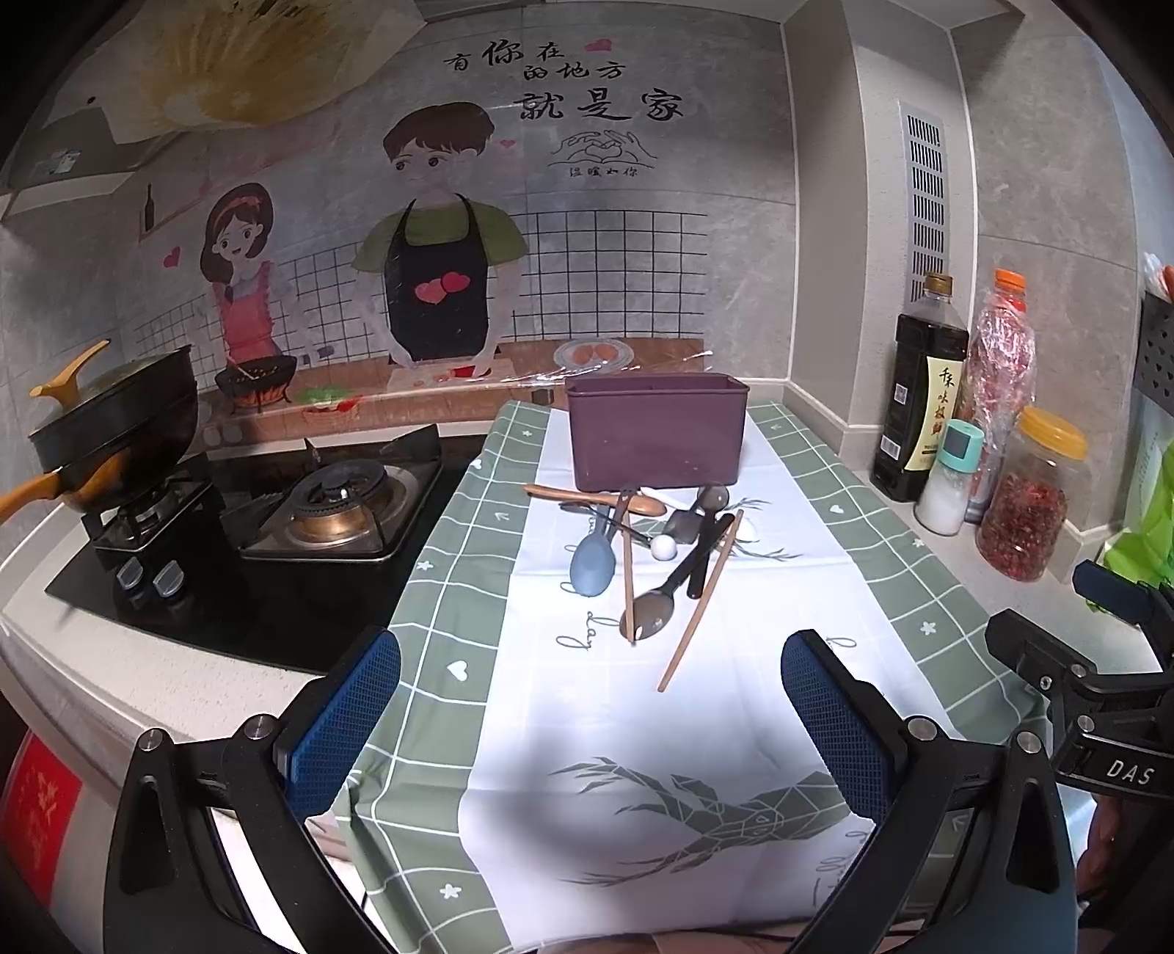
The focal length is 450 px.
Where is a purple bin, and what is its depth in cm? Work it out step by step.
Pixel: (637, 428)
Edge pixels: (571, 434), (742, 426)
Span in the image = √((742 − 571)² + (434 − 426)²) = 171 px
Physical span ≈ 18.0 cm
Distance from the camera = focal length × physical span / span in the image = 450 × 18.0 / 171 = 47.4 cm
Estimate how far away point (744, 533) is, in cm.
40.9
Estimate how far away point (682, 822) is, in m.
0.179
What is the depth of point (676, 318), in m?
0.628
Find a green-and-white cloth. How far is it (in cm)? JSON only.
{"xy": [527, 796], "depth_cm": 19.7}
